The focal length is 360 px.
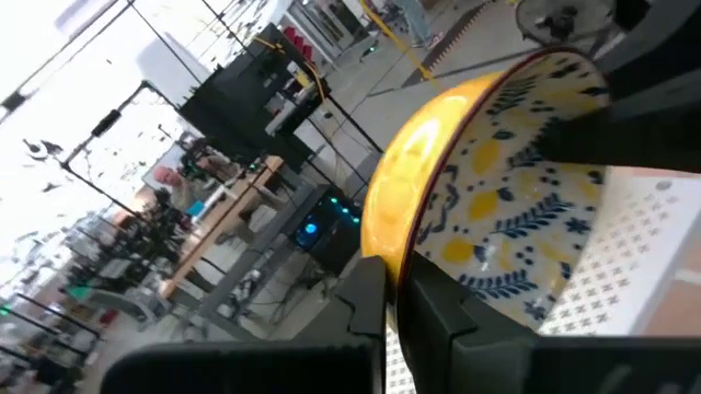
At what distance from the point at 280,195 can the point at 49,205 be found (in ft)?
6.377

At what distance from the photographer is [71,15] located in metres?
2.507

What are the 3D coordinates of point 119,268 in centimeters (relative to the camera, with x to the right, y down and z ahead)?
(-190.4, 55.7, 286.2)

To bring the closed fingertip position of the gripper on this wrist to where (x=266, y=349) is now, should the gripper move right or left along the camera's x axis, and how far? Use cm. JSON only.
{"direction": "left", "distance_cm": 1.9}

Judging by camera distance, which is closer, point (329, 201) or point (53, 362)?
point (329, 201)

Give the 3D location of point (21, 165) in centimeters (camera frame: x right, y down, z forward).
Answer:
(-255.8, -26.7, 270.0)

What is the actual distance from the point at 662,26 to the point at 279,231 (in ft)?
7.893

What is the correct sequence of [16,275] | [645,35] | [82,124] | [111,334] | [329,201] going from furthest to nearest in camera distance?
[111,334], [16,275], [82,124], [329,201], [645,35]

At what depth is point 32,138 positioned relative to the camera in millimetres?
2656

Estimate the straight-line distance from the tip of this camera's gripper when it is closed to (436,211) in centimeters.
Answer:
3.7

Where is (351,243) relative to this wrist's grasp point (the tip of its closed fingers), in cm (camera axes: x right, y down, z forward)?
(-2.8, 28.1, 236.2)

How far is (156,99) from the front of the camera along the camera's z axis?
2692 mm

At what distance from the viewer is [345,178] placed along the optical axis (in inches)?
114.11

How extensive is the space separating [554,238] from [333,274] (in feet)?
7.794

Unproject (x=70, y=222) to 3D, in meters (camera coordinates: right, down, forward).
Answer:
(-2.338, 0.184, 2.896)

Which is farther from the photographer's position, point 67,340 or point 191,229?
point 67,340

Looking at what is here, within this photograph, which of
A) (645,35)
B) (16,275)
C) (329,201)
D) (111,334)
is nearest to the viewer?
(645,35)

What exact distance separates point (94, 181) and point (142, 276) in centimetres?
83.3

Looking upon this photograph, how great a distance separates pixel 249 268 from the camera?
2.509 meters

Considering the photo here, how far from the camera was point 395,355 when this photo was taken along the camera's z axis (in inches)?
14.15

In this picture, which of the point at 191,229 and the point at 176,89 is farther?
the point at 176,89

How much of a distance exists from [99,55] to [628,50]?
3.347 m

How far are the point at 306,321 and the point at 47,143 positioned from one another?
2.406 metres

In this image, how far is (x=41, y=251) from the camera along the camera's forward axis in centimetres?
293.0

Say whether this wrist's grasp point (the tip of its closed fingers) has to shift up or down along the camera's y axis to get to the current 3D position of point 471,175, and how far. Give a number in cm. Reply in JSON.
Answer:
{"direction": "up", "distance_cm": 2.9}

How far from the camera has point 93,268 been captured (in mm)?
3031

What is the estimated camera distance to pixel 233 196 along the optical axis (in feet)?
8.016
